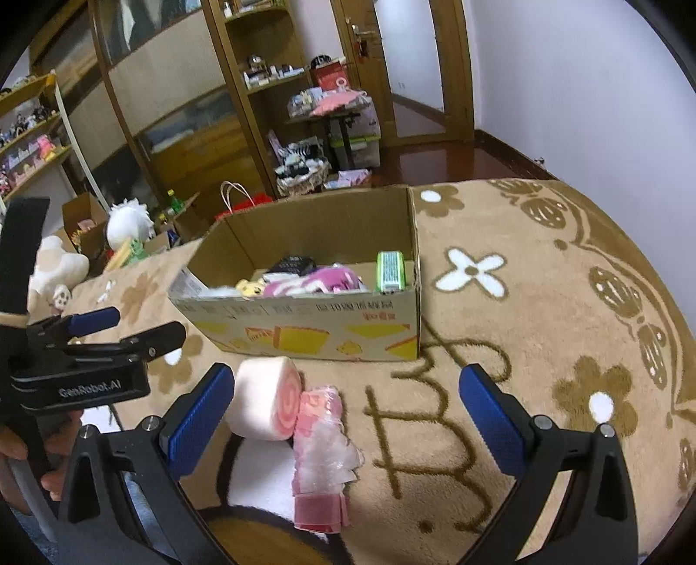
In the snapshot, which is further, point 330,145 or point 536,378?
point 330,145

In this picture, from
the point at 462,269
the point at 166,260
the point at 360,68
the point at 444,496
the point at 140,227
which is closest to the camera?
the point at 444,496

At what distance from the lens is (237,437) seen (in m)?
0.232

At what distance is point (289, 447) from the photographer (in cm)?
21.7

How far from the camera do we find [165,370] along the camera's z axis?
1.005 ft

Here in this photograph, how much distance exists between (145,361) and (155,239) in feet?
3.612

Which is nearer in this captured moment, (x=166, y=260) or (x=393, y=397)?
(x=393, y=397)

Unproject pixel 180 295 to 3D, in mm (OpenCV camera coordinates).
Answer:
(-177, 7, 247)

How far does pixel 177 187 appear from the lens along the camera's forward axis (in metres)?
1.307

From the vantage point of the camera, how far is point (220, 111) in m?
1.061

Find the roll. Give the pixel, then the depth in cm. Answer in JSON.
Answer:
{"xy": [270, 402], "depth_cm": 20.2}

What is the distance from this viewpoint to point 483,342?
0.789 feet

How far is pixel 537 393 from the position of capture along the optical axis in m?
0.191

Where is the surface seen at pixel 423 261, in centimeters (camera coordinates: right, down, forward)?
(9.8, -3.5, 33.6)

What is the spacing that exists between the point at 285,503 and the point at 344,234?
0.982ft

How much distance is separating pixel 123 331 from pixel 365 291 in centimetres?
49.6

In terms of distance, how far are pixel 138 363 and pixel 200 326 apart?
0.595 ft

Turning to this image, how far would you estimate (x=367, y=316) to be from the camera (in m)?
0.201
